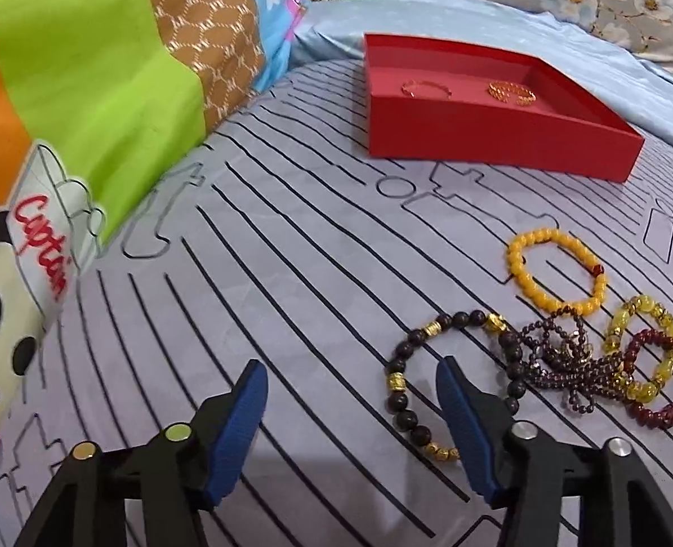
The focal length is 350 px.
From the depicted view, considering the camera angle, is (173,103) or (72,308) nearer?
(72,308)

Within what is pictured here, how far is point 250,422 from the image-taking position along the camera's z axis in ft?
0.31

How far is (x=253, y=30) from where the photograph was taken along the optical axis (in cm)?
30.7

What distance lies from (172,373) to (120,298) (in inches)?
2.35

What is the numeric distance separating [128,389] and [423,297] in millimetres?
145

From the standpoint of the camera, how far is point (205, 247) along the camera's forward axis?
7.17 inches

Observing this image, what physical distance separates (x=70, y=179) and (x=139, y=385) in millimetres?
152

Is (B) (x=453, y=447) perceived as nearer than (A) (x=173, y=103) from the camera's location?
Yes

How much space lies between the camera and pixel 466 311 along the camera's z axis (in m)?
0.15

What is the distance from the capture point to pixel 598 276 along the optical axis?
6.24 inches

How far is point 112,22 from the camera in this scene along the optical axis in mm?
173

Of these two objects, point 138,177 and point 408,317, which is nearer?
point 408,317

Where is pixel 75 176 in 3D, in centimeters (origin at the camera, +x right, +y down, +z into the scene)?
(-17.8, -6.5, 17.9)

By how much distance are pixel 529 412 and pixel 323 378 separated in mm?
89

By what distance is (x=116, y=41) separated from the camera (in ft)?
0.61

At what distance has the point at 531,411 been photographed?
4.77 inches

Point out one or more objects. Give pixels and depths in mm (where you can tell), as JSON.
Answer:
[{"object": "red tray", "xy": [495, 143], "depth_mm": 218}, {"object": "opaque yellow bracelet", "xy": [521, 267]}, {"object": "purple bead strand", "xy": [563, 363]}, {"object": "folded cartoon quilt", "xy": [39, 104]}]

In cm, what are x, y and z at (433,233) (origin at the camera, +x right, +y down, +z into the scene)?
(5.4, -2.2, 18.7)
